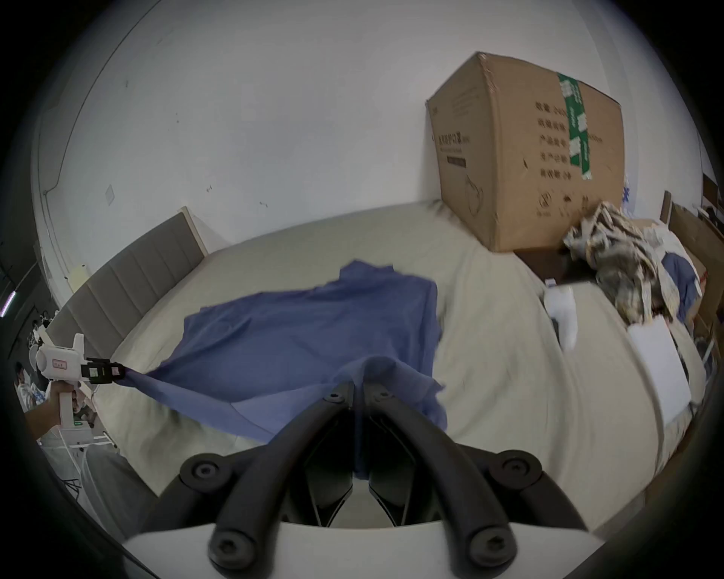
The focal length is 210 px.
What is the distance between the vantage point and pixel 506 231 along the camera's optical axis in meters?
0.445

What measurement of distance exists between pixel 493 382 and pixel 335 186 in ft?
3.367

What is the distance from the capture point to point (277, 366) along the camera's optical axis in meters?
0.323

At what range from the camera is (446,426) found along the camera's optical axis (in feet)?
0.686

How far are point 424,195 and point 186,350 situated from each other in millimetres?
1117

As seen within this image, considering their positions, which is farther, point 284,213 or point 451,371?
point 284,213

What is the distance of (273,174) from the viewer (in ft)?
3.108

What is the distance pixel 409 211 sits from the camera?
2.827 ft

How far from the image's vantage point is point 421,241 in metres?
0.606

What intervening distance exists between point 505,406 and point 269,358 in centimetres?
36.9

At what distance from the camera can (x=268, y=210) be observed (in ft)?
3.514

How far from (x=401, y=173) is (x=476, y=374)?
94.5 cm

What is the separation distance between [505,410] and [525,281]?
0.288 m

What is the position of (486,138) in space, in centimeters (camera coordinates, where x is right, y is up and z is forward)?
(28.4, 34.5, 35.5)

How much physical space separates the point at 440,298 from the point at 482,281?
0.350ft

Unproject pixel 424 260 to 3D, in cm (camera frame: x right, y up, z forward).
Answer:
(15.2, 7.3, 51.2)

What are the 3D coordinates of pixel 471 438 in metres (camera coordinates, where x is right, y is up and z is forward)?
(0.125, -0.171, 0.187)

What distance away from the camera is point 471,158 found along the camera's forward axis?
479mm

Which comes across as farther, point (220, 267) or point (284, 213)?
point (284, 213)

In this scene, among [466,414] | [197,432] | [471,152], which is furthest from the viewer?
[471,152]

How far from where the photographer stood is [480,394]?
22.8 centimetres

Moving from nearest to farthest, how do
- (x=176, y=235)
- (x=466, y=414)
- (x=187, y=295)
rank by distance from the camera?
1. (x=466, y=414)
2. (x=187, y=295)
3. (x=176, y=235)

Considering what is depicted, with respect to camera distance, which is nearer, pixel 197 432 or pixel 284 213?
pixel 197 432
